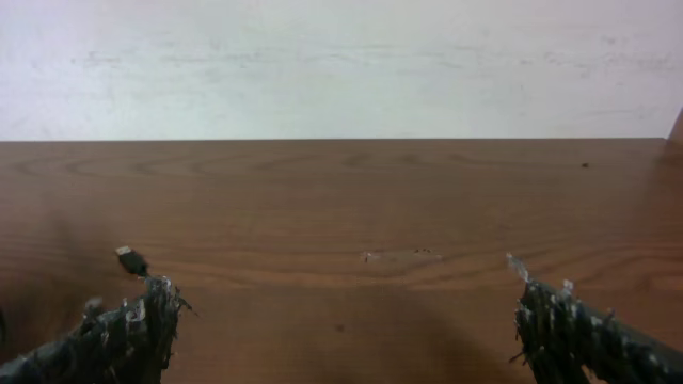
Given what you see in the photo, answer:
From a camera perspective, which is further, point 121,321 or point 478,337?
point 478,337

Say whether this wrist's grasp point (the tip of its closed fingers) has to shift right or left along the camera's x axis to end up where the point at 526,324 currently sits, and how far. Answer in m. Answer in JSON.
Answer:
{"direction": "right", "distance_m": 0.050}

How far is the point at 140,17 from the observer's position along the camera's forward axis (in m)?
0.528

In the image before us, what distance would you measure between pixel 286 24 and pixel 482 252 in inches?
16.86

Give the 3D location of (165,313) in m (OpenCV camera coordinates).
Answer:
(-0.046, 0.033, 0.092)

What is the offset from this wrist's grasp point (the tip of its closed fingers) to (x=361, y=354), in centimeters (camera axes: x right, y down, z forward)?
(1.8, 9.2, 17.2)

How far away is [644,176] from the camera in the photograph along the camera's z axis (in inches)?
19.56

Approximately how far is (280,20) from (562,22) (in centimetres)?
42.9

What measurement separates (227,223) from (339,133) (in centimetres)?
27.9

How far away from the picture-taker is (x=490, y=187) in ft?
1.563

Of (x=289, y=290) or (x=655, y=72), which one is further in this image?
(x=655, y=72)

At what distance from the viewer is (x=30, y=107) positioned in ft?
1.977

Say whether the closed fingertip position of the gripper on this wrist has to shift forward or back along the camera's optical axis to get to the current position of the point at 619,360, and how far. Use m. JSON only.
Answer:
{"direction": "back", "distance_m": 0.034}

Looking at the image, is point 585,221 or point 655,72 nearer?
point 585,221

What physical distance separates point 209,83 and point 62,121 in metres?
0.287

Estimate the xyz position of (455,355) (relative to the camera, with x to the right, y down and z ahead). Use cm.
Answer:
(9.0, 12.7, 26.5)

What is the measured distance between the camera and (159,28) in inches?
21.07

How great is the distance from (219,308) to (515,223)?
1.101 feet

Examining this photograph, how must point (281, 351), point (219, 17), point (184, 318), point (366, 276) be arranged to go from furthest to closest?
point (219, 17) → point (366, 276) → point (184, 318) → point (281, 351)

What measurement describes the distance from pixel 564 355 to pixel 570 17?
60.6 cm

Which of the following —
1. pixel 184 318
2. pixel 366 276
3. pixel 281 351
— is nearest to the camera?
pixel 281 351

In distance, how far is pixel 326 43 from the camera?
0.541 meters

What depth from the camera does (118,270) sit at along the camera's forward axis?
34.7 centimetres

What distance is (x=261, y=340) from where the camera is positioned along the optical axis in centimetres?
27.7

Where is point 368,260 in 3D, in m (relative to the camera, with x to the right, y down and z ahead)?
(0.031, 0.072, 0.355)

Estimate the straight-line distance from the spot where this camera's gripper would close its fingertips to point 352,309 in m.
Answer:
0.220

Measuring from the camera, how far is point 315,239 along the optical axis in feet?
1.268
